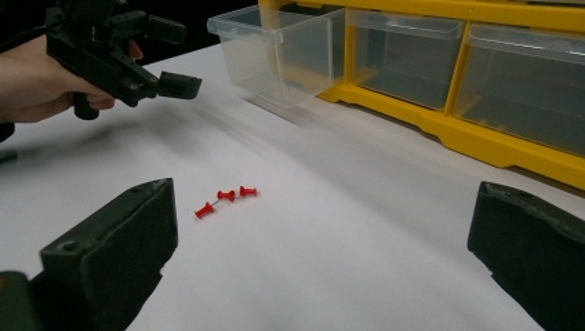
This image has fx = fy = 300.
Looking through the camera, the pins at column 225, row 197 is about 25 centimetres away.
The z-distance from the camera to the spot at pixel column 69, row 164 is 31 centimetres.
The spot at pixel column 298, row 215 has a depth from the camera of 23 centimetres.
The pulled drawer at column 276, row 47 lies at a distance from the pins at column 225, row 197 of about 14 centimetres.
